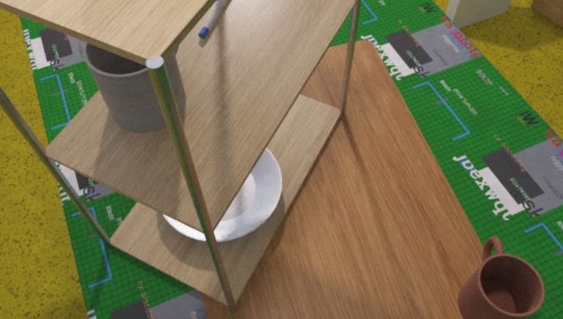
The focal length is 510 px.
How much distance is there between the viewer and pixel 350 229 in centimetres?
73.8

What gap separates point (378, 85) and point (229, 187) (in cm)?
46.4

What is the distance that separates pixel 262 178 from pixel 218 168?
0.254 metres

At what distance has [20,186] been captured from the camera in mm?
1625

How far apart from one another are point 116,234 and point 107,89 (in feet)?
1.009

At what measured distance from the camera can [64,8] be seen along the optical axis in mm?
309

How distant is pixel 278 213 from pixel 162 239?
0.169 metres

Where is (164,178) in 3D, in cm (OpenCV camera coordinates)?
(-11.8, 1.9, 51.2)

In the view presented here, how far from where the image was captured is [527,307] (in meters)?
0.631

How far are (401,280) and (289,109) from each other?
0.300 meters

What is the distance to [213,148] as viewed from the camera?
0.530 meters

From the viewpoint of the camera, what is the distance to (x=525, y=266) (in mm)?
622

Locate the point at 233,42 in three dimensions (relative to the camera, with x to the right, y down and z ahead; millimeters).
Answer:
(-58, -141, 613)

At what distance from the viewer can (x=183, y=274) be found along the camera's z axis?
69.9 centimetres

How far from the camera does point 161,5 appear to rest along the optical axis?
0.309m

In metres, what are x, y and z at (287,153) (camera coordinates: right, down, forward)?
(0.009, -0.009, 0.802)

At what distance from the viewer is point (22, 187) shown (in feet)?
5.327
